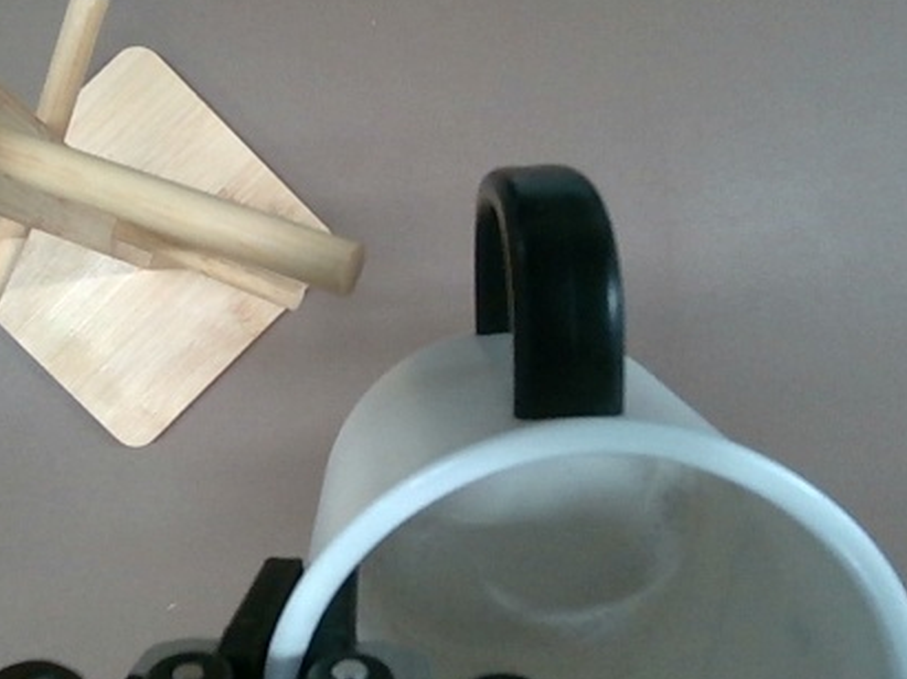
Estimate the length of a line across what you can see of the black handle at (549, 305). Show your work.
True size ≈ 3.8 cm
Opposite edges: (549, 166), (549, 417)
Size in the image = 417 − 166 = 251 px
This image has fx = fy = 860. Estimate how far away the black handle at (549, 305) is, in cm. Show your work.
Depth = focal length × true size / size in the image = 860 × 3.8 / 251 = 13.0 cm
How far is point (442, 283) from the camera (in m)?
0.488
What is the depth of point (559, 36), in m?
0.496
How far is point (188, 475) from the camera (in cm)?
47.4
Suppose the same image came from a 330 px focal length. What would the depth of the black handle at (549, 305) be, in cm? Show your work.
Depth = focal length × true size / size in the image = 330 × 3.8 / 251 = 5.0 cm
